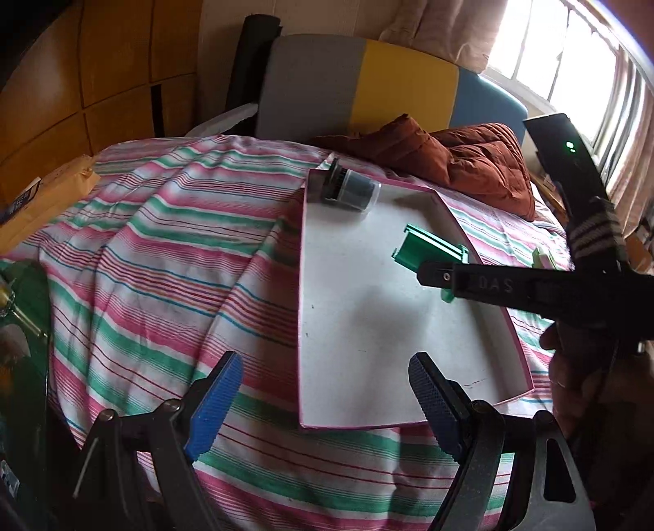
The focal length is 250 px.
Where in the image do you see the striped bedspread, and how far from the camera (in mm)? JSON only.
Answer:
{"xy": [155, 261], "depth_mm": 213}

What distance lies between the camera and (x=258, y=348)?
17.2cm

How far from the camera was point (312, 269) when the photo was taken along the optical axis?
225 mm

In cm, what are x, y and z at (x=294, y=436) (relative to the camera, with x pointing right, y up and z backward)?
(-1.9, -9.4, -13.5)

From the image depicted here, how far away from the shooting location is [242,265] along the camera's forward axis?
0.22 meters

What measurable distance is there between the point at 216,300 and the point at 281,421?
11.0cm

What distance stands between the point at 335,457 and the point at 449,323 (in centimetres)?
15.0

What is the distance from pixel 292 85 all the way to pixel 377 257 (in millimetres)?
889

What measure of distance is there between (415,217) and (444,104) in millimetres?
763

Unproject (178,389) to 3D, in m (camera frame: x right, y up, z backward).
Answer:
(-0.100, -0.071, -0.140)

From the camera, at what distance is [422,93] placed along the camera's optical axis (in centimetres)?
66.8

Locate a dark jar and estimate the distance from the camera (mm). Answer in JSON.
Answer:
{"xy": [352, 190], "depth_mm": 268}

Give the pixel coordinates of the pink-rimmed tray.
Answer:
[305, 286]

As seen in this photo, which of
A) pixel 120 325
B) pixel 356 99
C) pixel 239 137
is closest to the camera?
pixel 120 325

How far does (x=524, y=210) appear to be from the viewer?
0.43 metres

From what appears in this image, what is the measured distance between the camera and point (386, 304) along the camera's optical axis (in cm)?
21.1

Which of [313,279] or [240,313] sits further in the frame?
[313,279]

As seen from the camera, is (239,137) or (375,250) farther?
(239,137)

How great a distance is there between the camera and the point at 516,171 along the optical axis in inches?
17.27

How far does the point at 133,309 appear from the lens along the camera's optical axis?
0.17 m
